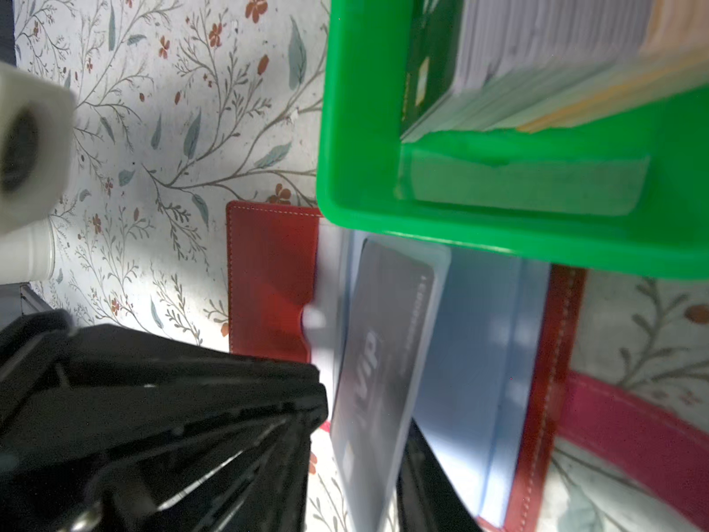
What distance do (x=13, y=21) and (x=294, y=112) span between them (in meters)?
0.533

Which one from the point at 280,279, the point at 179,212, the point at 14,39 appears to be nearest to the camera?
the point at 280,279

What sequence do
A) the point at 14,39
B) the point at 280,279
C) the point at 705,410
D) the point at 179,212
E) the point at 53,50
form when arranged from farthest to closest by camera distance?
the point at 14,39 → the point at 53,50 → the point at 179,212 → the point at 280,279 → the point at 705,410

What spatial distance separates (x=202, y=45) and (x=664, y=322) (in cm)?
24.8

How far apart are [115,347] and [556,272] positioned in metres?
0.141

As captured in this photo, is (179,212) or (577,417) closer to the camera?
(577,417)

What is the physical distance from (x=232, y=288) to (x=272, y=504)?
114 millimetres

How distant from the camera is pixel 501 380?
101 mm

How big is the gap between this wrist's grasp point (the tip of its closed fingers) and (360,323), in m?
0.035

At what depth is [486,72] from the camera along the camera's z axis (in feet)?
0.200

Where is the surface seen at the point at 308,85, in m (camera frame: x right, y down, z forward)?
(-0.022, -0.081, 0.141)

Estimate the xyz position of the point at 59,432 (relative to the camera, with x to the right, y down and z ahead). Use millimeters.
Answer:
(-66, 35, 67)

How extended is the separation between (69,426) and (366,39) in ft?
0.404

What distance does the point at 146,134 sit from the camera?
0.222 m

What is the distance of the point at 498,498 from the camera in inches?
4.24

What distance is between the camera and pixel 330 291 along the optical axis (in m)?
0.136

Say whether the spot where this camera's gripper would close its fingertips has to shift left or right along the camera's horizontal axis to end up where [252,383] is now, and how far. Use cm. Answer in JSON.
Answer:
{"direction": "left", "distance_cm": 3.2}

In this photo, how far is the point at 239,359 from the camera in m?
0.105

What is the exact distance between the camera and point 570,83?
61 millimetres

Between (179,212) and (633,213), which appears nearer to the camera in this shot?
(633,213)

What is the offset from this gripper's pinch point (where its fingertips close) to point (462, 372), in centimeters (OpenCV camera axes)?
(4.0, -1.3, 1.2)

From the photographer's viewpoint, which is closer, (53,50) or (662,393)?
(662,393)

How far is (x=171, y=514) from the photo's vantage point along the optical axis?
0.095 m

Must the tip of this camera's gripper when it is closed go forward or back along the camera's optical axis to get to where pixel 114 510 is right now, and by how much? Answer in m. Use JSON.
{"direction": "back", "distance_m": 0.017}

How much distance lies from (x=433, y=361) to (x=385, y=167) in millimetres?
71

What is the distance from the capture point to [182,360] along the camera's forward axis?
0.318ft

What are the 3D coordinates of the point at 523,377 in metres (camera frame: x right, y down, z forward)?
(0.056, 0.034, 0.100)
